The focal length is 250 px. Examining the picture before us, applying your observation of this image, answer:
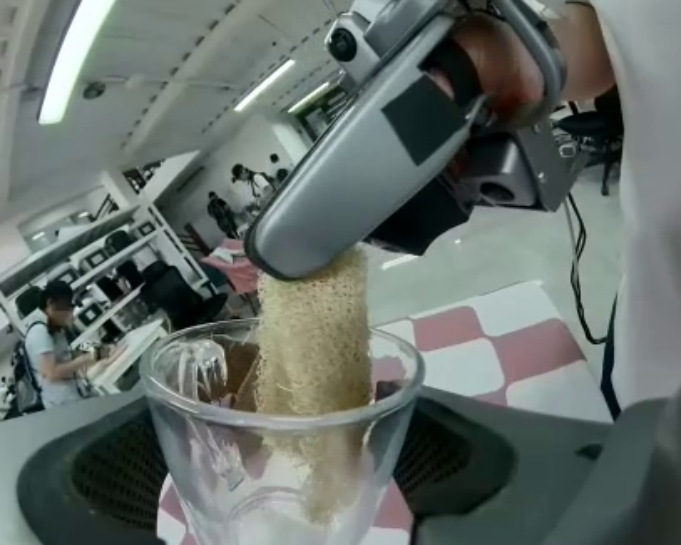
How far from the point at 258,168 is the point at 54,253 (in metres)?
4.156

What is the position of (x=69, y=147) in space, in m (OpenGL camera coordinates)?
(-2.926, 1.429, -1.609)

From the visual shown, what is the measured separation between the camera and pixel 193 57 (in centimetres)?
192.1

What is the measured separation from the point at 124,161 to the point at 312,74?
4449 mm

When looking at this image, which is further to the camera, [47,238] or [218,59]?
[47,238]

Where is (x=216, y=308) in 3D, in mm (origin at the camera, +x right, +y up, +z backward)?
(-1163, -355, -2193)

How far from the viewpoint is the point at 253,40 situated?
2.403 meters

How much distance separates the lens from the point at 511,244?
1.764m

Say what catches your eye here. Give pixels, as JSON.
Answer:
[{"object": "clear glass cup", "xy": [278, 465]}]

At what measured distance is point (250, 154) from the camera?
476.4cm

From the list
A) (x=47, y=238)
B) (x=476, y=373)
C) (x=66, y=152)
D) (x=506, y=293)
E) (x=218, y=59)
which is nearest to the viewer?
(x=476, y=373)

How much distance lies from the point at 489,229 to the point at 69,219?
993.1 cm

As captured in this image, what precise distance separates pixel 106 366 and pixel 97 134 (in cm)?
273.4

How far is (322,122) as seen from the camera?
19.063 ft

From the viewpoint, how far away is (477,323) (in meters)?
0.319

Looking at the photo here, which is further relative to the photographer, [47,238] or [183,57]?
[47,238]

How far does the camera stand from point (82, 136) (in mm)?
1657

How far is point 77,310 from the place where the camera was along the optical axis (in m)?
1.513
